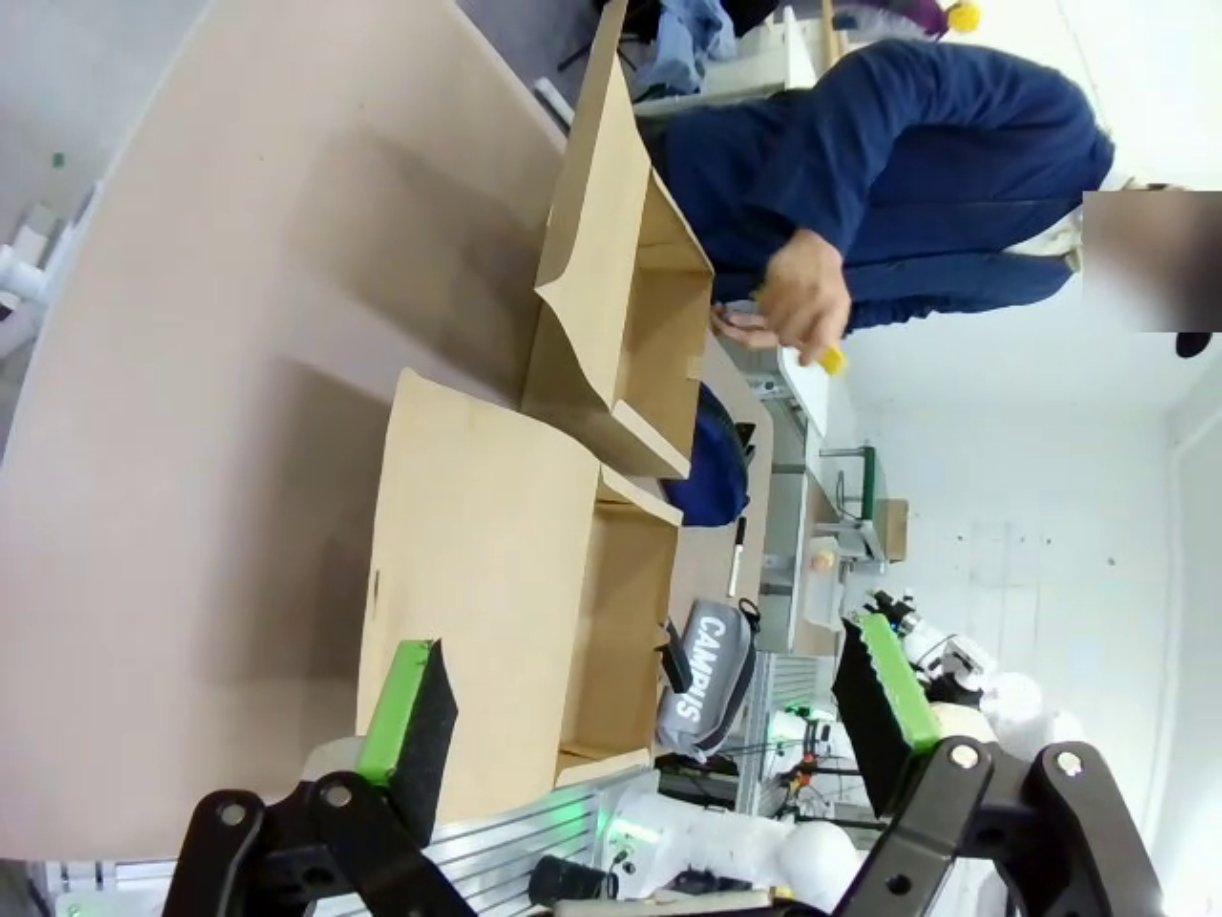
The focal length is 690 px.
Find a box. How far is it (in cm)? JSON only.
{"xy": [524, 554], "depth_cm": 42.4}
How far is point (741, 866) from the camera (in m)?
0.92
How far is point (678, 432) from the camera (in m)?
0.70
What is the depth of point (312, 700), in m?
0.38
